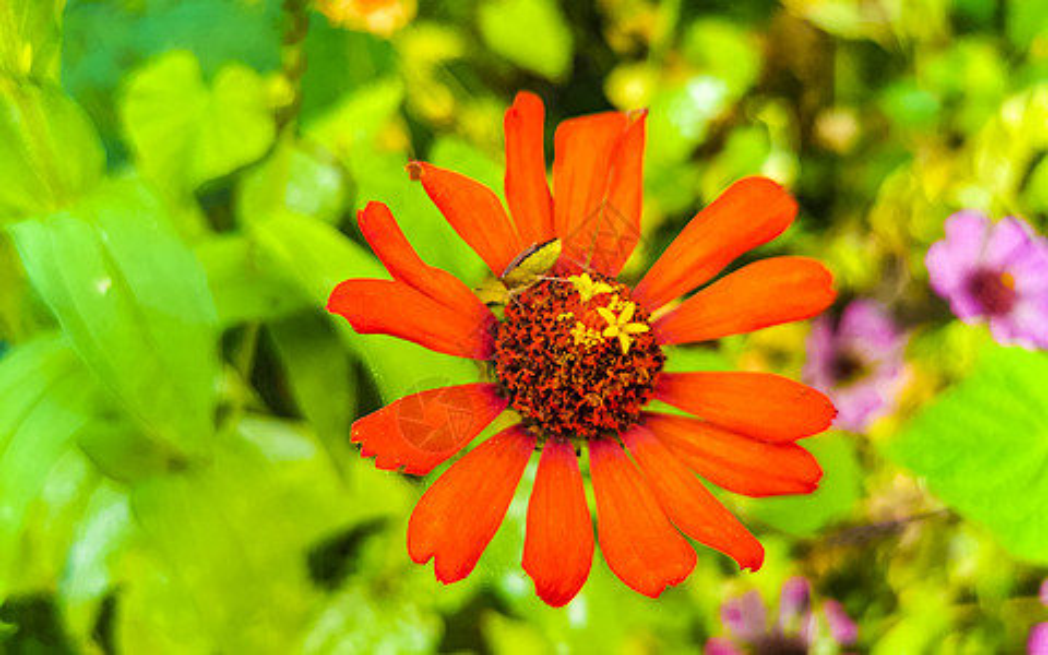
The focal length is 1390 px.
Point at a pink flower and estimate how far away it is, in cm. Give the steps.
Location: (856, 363)
Opposite edges: (854, 302), (859, 431)
Size in pixels = √((859 − 854)² + (431 − 302)²) = 129 px
Actual size ≈ 3.0 cm
Depth = focal length × actual size ÷ size in pixels = 1390 × 3.0 ÷ 129 = 32.3 cm
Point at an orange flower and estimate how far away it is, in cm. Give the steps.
Location: (590, 365)
Opposite edges: (507, 112), (686, 575)
Size in pixels = √((686 − 507)² + (575 − 112)²) = 496 px
Actual size ≈ 7.0 cm
Depth = focal length × actual size ÷ size in pixels = 1390 × 7.0 ÷ 496 = 19.6 cm
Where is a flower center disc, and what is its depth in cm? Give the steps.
Location: (577, 356)
Opposite edges: (522, 291), (632, 424)
Size in pixels = √((632 − 522)² + (424 − 291)²) = 173 px
Actual size ≈ 2.5 cm
Depth = focal length × actual size ÷ size in pixels = 1390 × 2.5 ÷ 173 = 20.1 cm
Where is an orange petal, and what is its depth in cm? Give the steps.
Location: (749, 300)
Opposite edges: (653, 328), (832, 276)
Size in pixels = √((832 − 653)² + (328 − 276)²) = 186 px
Actual size ≈ 2.6 cm
Depth = focal length × actual size ÷ size in pixels = 1390 × 2.6 ÷ 186 = 19.4 cm
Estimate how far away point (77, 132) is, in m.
0.211
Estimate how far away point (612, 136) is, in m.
0.206
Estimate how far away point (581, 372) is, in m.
0.202
